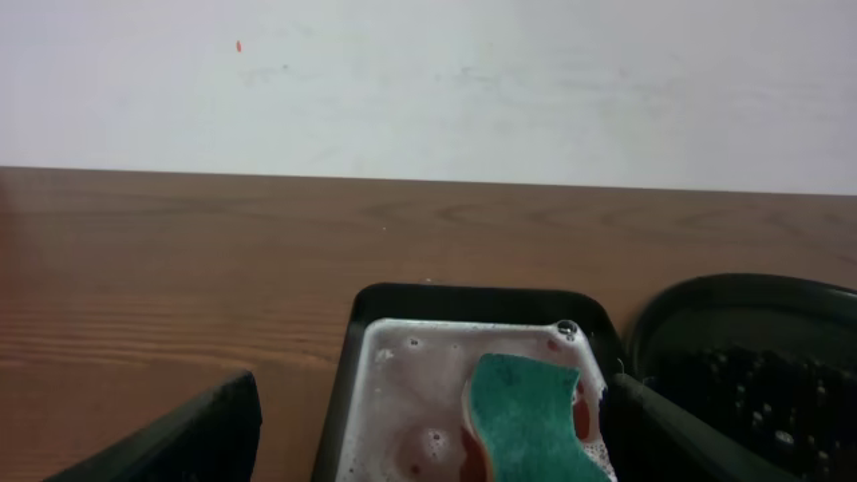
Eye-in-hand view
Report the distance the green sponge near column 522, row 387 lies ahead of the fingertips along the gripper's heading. The gripper's remaining advance to be level with the green sponge near column 522, row 387 is 0.134 meters.
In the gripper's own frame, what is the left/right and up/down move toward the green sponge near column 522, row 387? In the gripper's own frame, pointing the fingers straight at the green sponge near column 522, row 387 calls for a shift of 0.058 meters right and 0.130 meters down.
